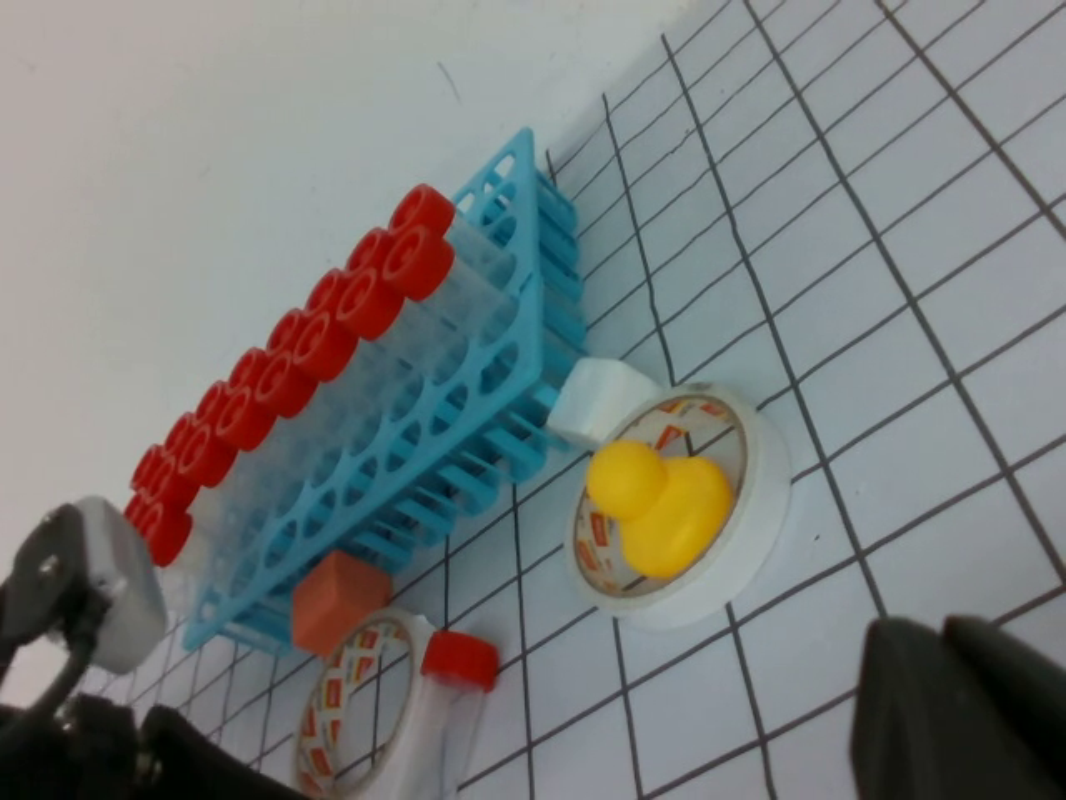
Does the yellow duck surpass 1 inch in width? (yes/no) Answer: yes
Is the yellow duck or is the cap near (420,262) the farther one from the camera? Answer: cap
If you measured straight from the yellow duck near (672,504) to the blue rack near (383,499) with a ruler, what would you get? (Unit: inches) Roughly is fine. Just the number. Answer: 6
